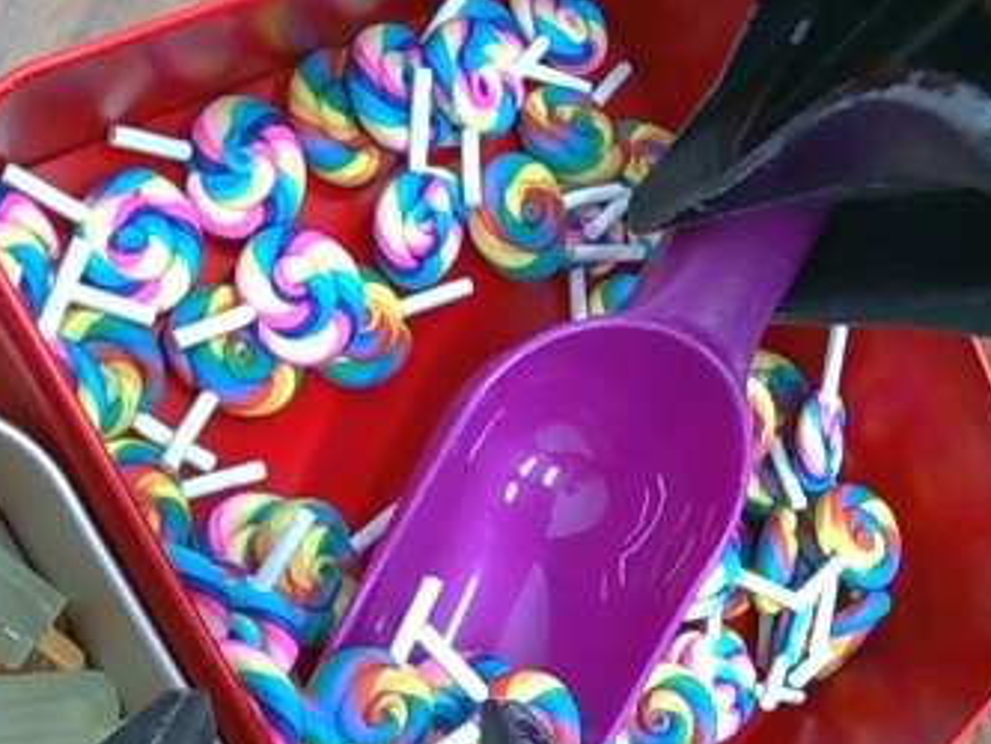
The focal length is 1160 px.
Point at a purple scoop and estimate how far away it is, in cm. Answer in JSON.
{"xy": [572, 504], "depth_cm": 22.8}
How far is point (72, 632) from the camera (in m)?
0.199
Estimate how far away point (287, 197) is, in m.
0.222
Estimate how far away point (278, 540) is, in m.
0.210
